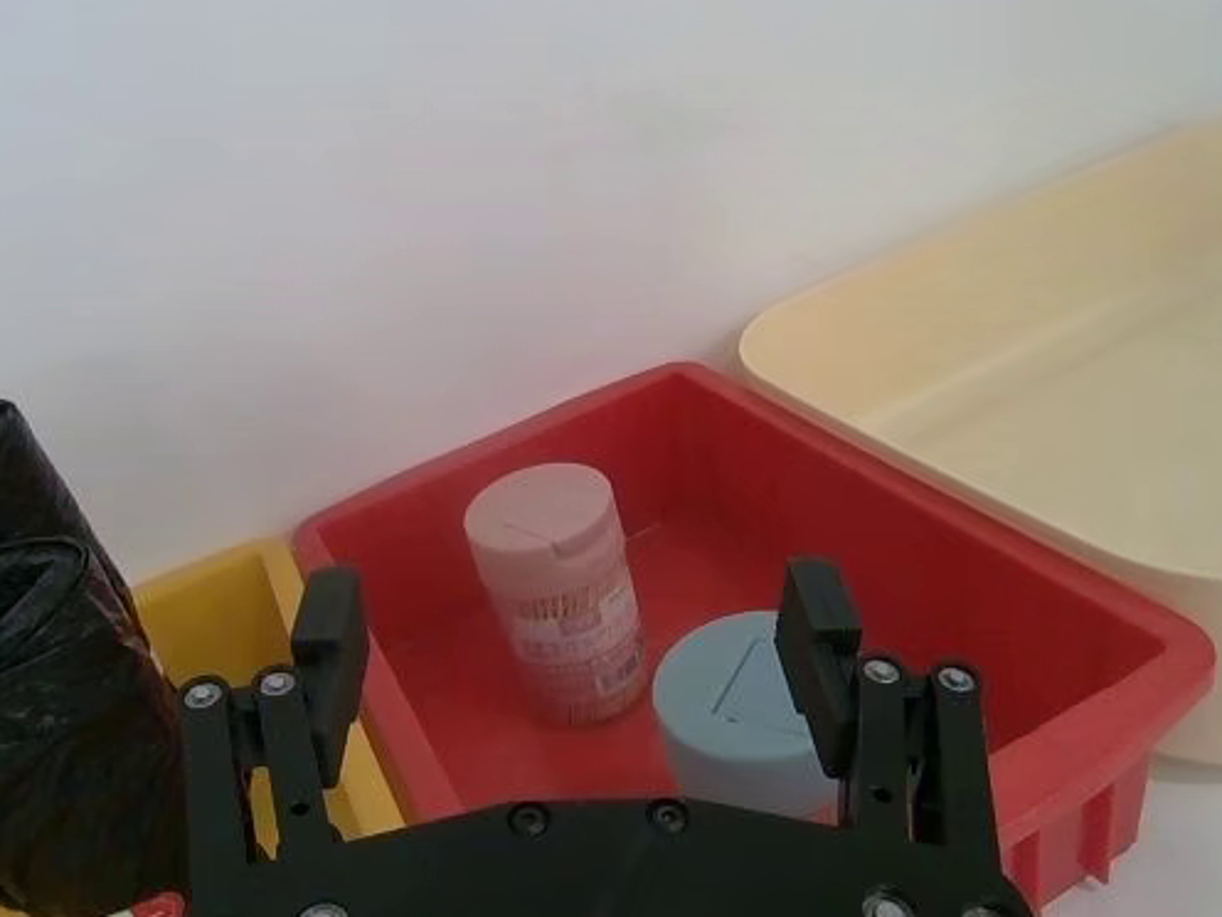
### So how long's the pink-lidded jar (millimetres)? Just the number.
90

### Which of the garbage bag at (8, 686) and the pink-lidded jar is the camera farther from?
pink-lidded jar

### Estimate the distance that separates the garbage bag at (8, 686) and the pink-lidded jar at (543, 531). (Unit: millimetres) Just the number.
170

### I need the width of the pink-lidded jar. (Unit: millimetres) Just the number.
45

